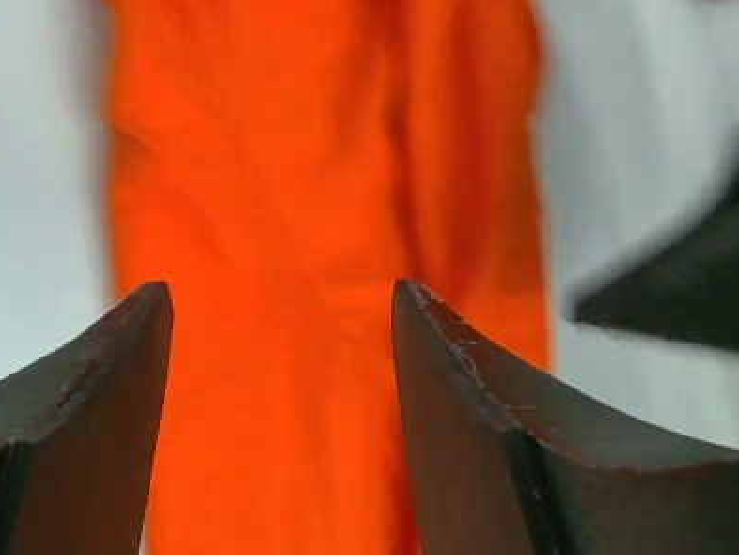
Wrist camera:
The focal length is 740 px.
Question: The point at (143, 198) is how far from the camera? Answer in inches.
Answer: ~9.6 in

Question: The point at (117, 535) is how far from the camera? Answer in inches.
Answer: ~4.1 in

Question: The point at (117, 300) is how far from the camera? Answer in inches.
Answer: ~9.7 in

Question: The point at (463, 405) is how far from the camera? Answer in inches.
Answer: ~3.8 in

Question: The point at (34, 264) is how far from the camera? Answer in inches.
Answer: ~9.1 in

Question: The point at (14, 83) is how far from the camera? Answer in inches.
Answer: ~8.8 in

